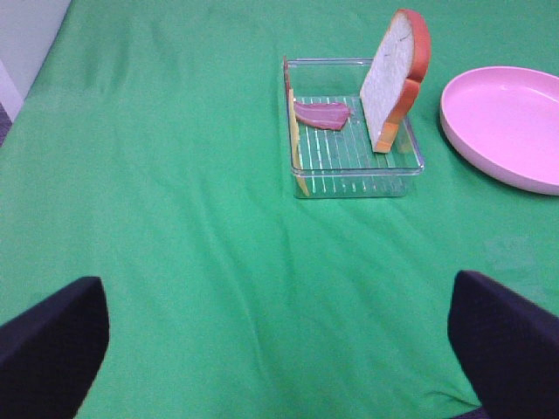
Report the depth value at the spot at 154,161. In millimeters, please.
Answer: 487 millimeters
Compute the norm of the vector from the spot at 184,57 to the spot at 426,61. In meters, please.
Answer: 0.347 meters
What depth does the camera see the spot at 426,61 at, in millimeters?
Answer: 420 millimeters
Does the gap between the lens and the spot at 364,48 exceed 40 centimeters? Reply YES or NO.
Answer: YES
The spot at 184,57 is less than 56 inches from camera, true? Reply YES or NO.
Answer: YES
